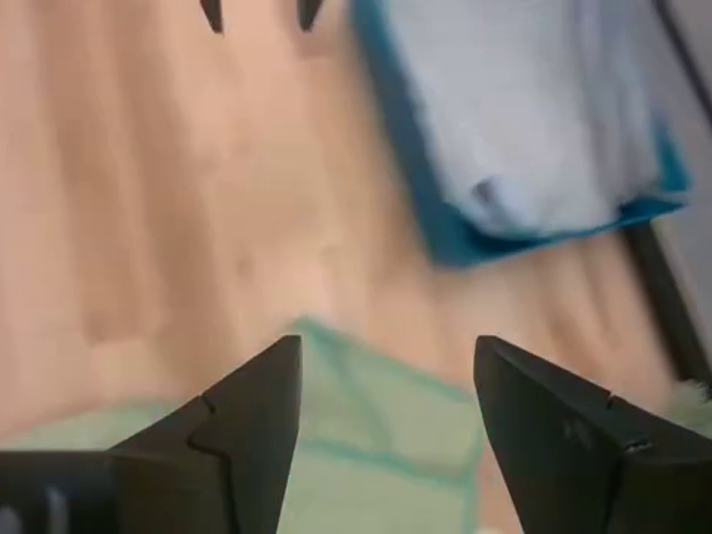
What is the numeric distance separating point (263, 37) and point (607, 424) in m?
0.37

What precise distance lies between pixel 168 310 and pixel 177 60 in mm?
183

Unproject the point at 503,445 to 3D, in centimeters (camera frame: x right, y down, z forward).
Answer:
(2.8, 3.4, 9.0)

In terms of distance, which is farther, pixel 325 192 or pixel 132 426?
pixel 325 192

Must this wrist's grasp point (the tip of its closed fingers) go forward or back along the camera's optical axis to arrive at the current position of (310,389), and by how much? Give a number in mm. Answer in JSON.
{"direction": "forward", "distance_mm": 195}

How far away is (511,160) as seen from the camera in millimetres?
343

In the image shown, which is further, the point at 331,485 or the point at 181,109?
the point at 181,109

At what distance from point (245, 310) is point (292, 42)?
0.21m

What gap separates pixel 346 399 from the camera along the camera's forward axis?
30.9 centimetres

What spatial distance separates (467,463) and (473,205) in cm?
17.0

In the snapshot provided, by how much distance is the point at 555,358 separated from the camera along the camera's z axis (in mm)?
352

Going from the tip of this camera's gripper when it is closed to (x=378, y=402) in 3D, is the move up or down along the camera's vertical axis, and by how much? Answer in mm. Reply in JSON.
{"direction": "down", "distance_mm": 70}

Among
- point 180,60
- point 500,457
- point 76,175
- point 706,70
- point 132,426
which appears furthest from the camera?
point 706,70

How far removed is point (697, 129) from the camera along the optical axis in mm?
1617

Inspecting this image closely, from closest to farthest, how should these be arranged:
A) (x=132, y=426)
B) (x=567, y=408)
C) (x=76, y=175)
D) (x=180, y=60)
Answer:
(x=567, y=408) → (x=132, y=426) → (x=76, y=175) → (x=180, y=60)

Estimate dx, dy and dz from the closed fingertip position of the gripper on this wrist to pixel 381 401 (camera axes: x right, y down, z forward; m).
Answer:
(0.009, 0.069, 0.205)

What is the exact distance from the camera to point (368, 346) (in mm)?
321

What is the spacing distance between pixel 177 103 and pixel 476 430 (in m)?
0.31

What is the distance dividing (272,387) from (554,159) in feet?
1.09

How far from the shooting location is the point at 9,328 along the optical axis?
0.900 ft

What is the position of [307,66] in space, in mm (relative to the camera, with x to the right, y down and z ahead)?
(-37, -154, 366)

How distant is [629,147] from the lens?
1.154 feet

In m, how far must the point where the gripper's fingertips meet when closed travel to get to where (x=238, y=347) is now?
0.21

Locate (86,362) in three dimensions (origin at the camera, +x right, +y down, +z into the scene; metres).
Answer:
(-0.160, 0.057, 0.279)

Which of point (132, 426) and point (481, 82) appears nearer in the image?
point (132, 426)

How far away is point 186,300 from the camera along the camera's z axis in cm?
30.1

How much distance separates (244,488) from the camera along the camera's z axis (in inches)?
2.52
